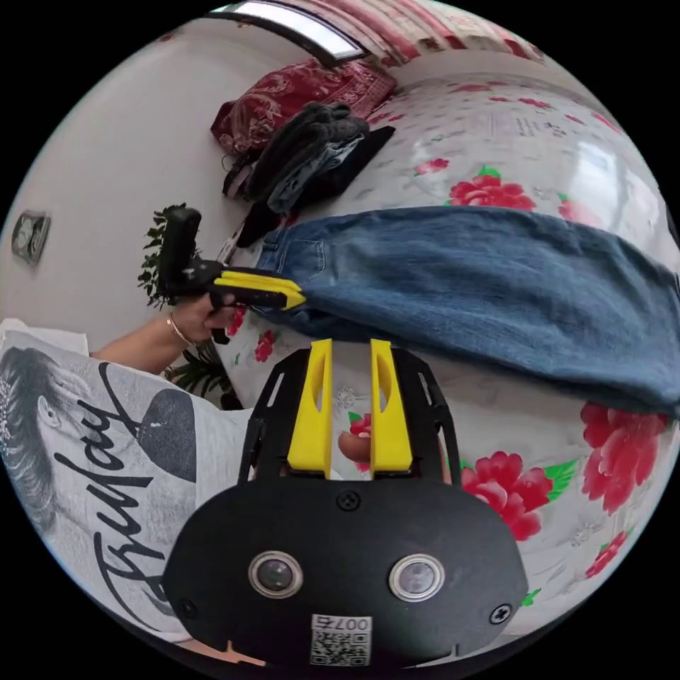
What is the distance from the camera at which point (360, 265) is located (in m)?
0.331

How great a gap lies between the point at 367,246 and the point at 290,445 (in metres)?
0.348

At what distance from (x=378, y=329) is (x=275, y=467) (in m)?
0.235

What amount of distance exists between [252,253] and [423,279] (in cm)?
83.5

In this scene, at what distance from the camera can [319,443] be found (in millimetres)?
65

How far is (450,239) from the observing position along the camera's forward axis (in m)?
0.232

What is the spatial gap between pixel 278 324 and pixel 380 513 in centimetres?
46.5

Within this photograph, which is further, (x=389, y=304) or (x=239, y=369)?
(x=239, y=369)

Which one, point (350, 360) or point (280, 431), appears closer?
point (280, 431)

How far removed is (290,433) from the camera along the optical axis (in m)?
0.069

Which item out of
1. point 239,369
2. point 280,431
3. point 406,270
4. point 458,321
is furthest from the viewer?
point 239,369

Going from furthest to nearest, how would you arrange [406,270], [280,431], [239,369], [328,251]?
[239,369] > [328,251] > [406,270] > [280,431]

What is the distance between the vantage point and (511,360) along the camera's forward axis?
0.511ft

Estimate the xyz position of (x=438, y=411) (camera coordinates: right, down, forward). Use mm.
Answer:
(40, 26, 74)

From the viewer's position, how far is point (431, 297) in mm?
240

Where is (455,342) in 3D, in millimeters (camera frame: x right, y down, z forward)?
(124, -6, 196)

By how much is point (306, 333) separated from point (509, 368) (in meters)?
0.328

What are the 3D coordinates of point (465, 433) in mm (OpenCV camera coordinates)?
(133, 92, 179)

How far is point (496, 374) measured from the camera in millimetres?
179

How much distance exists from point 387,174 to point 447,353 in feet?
1.598

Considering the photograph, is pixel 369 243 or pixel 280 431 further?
pixel 369 243

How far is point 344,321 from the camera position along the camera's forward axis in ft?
0.991

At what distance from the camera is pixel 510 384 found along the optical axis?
16.7 cm
